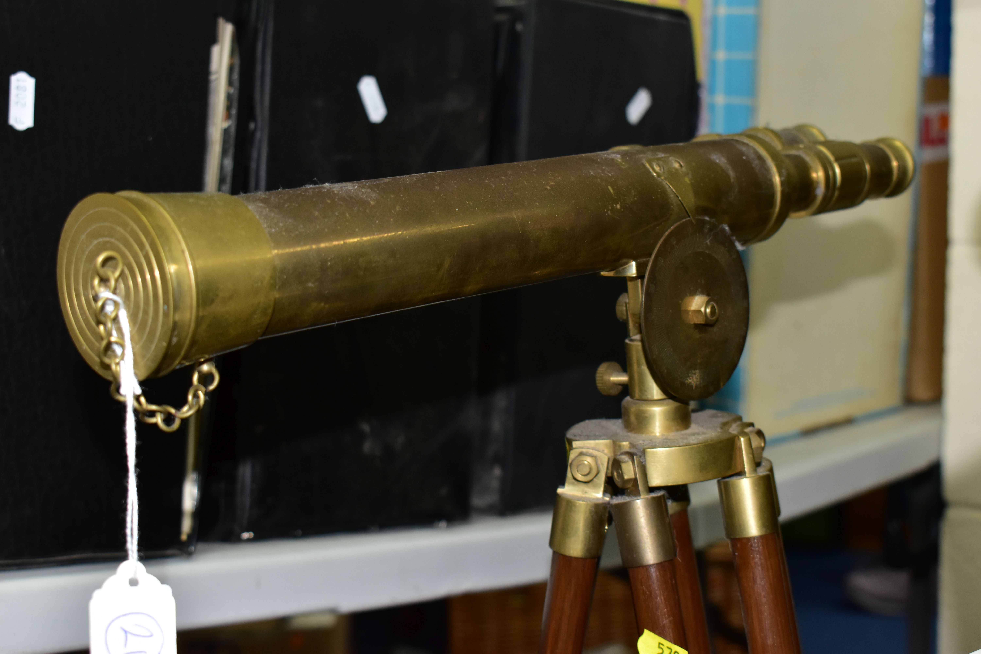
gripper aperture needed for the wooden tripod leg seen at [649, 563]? 1.7 centimetres
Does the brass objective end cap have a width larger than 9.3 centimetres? no
